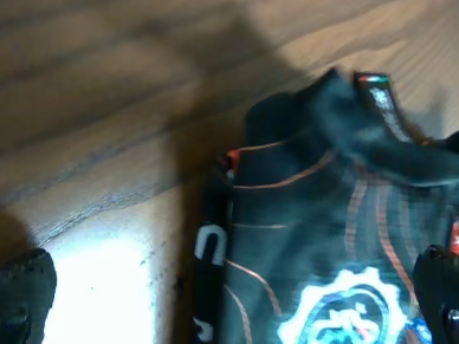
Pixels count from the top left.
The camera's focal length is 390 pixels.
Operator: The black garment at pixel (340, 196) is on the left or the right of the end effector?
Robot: right
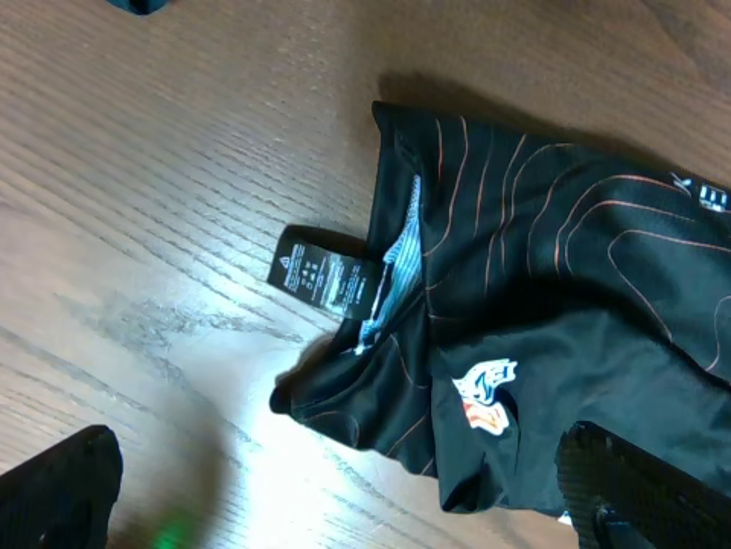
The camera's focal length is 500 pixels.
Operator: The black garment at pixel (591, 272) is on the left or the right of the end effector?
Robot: right
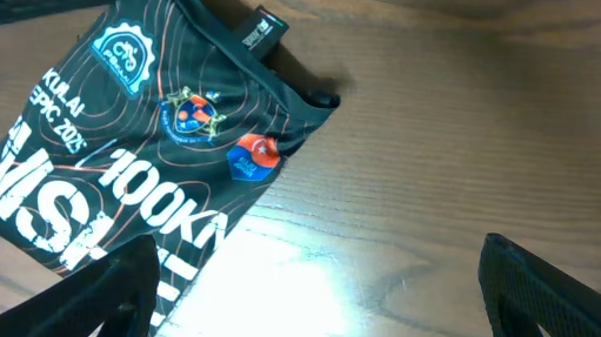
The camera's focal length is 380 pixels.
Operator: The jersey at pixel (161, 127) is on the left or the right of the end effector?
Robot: left
